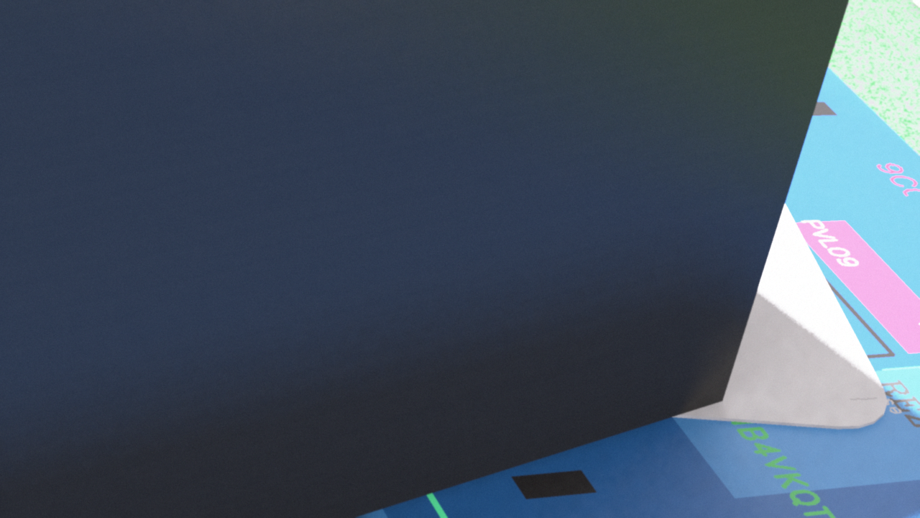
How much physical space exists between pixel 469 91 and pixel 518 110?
15 mm

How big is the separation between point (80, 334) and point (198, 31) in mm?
58

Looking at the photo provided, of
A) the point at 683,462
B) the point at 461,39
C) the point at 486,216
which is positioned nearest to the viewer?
the point at 461,39

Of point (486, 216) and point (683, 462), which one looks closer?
point (486, 216)

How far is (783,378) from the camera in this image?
58.3 cm

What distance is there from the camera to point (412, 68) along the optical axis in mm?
444

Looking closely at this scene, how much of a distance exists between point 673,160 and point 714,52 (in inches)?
0.97

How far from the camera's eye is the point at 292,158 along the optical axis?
0.436 m

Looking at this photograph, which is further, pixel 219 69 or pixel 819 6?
pixel 819 6

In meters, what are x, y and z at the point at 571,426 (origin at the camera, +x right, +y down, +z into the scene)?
(0.024, 0.036, 0.536)

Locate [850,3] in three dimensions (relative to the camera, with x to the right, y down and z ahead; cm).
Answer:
(42.8, -28.0, 272.3)

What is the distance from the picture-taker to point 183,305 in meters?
0.438

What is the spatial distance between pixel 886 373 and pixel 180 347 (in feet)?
0.708

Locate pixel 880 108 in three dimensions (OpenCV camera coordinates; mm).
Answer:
(424, -151, 2507)

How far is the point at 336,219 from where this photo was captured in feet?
1.482

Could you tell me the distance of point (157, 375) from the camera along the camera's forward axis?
1.454 ft

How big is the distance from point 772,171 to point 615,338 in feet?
0.162

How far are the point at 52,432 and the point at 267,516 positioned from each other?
64mm

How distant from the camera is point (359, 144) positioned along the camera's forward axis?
44.5cm

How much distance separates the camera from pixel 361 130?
443 mm

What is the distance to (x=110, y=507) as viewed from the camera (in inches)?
17.88

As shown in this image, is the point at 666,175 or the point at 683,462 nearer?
the point at 666,175

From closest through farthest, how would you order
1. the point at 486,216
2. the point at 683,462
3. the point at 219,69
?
the point at 219,69, the point at 486,216, the point at 683,462
